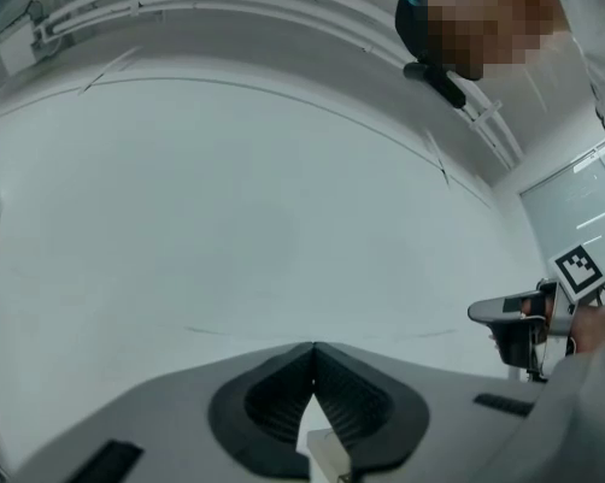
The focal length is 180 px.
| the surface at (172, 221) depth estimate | 42.5cm |
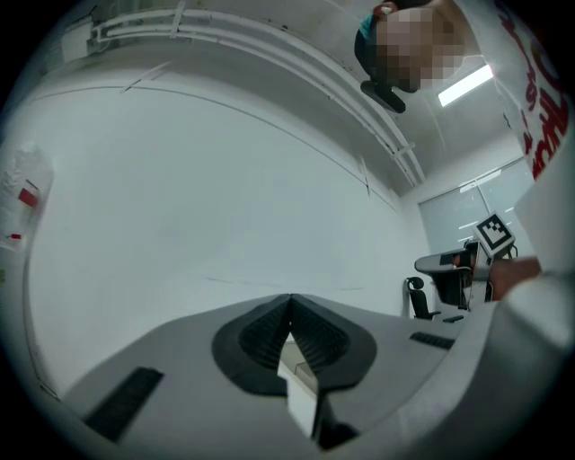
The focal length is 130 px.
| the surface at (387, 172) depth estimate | 226.1cm |
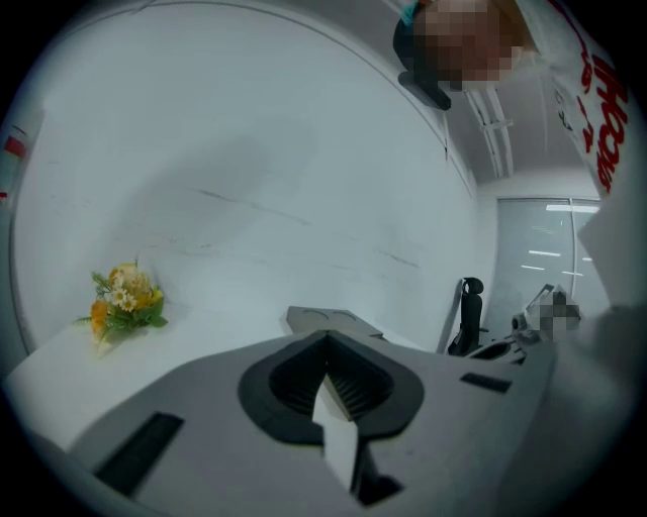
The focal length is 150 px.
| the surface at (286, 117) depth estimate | 36.8cm |
